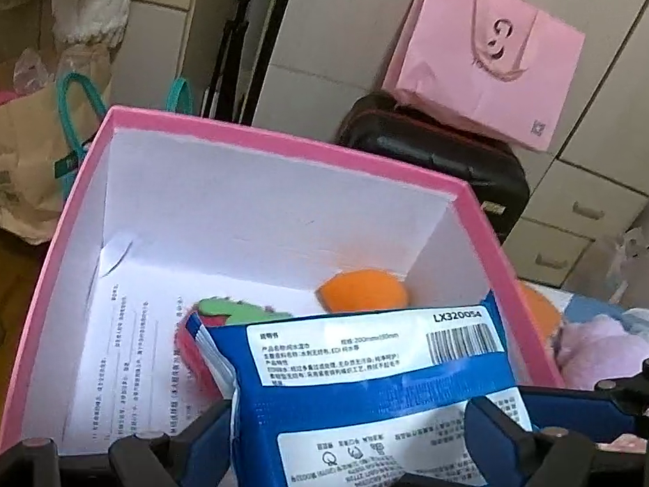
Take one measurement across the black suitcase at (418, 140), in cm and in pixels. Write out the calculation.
True span ≈ 36.4 cm
Edges: (356, 103), (525, 206)
Apparent span = √((525 - 356)² + (206 - 103)²) = 198 px
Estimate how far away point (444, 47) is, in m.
0.81
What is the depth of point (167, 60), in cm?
101.4
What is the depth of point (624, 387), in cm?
16.1
